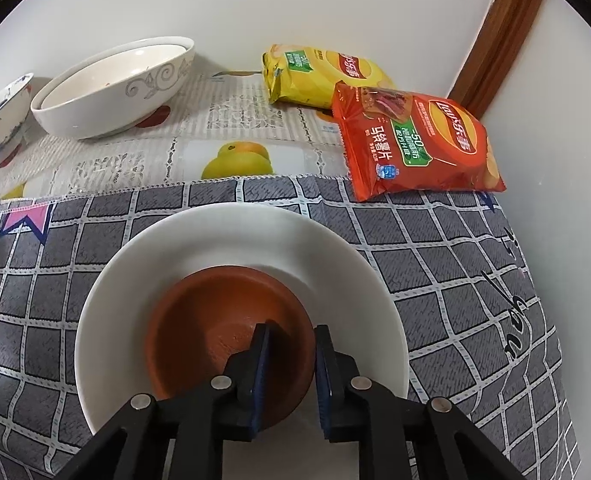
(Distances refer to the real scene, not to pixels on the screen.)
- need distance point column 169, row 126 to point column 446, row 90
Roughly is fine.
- The segment joining point column 169, row 126 and point column 446, row 90 has a length of 47cm.
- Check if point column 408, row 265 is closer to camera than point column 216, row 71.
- Yes.
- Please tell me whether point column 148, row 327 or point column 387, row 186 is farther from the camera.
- Looking at point column 148, row 327 and point column 387, row 186, the one further back is point column 387, row 186.
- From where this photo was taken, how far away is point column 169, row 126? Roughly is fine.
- Along the camera's viewing axis, point column 169, row 126 is 23cm out.
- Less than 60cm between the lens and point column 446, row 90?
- Yes.
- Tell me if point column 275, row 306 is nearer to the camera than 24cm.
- Yes.
